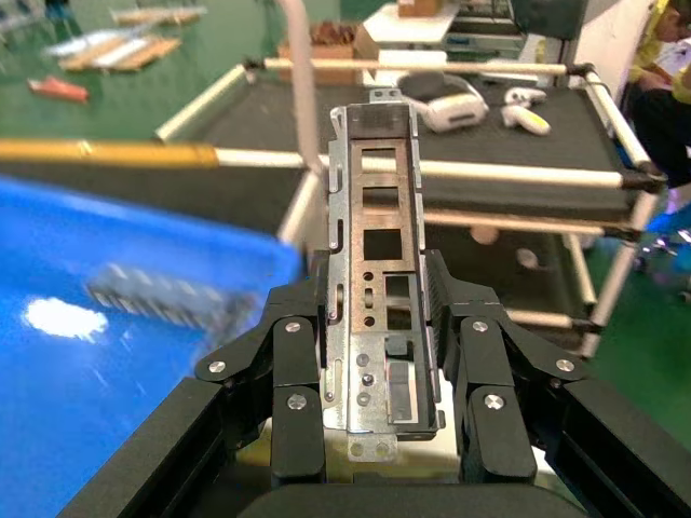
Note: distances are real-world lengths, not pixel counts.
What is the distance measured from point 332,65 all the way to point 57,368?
1222 mm

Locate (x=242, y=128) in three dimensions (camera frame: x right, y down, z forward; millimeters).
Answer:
(-252, -319, 1157)

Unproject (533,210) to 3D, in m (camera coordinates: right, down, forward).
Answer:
(0.357, -0.091, 0.885)

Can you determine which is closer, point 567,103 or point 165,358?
point 165,358

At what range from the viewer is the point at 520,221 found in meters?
0.899

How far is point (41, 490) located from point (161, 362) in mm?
103

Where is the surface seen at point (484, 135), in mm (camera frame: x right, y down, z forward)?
(311, -277, 1049)

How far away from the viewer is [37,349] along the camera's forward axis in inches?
13.60

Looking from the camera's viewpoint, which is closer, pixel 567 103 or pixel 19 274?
pixel 19 274

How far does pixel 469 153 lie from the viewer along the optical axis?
0.984m

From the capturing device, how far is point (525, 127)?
1.070 metres

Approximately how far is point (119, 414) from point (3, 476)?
0.067 m

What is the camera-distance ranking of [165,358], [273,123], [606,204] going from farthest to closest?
[273,123] > [606,204] > [165,358]

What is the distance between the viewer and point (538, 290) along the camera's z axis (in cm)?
119.3

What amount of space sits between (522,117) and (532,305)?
450 mm

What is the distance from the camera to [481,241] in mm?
1323

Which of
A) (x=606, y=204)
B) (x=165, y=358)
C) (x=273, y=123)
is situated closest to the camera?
(x=165, y=358)

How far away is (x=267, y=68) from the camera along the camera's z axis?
4.765ft

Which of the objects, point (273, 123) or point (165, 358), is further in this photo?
point (273, 123)

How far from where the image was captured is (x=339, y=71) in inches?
54.55

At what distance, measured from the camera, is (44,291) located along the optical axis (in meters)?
0.388

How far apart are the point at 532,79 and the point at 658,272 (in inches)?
34.46

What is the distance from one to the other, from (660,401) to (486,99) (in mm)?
911
